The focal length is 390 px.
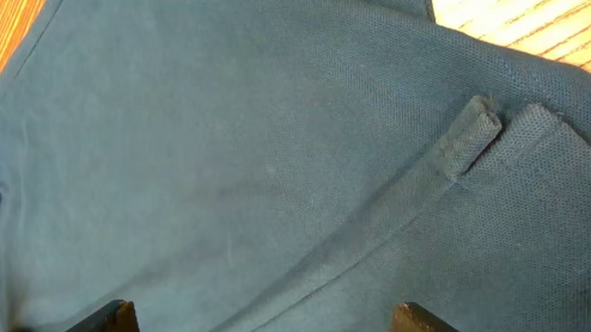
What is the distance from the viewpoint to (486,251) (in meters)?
0.173

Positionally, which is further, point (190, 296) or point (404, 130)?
point (190, 296)

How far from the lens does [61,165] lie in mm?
319

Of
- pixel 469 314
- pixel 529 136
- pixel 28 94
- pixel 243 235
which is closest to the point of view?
pixel 529 136

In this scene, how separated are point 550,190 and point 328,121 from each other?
9.8cm

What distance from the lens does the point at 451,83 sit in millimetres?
169

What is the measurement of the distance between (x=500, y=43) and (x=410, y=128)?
0.155ft

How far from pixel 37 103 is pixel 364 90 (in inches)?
11.35

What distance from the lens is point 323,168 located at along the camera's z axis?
20.4cm

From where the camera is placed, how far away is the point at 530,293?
167 millimetres

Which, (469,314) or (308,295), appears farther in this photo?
(308,295)

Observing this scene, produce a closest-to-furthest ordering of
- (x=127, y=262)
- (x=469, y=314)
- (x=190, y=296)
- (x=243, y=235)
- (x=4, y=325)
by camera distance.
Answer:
(x=469, y=314), (x=243, y=235), (x=190, y=296), (x=127, y=262), (x=4, y=325)

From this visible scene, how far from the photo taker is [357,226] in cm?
20.0

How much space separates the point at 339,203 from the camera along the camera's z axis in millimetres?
203

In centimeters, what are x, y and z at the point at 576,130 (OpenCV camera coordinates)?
(10.5, -1.3, 15.5)

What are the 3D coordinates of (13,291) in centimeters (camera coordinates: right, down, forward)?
(-31.5, 14.1, 40.0)

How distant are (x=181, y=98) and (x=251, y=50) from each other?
0.060m

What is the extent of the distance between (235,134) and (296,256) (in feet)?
0.259

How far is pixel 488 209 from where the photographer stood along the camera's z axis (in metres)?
0.171

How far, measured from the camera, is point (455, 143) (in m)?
0.173

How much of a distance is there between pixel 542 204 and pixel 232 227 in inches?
6.27

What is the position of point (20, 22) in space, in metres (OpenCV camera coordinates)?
(-0.241, -0.127, 0.323)

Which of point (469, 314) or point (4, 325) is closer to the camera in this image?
point (469, 314)
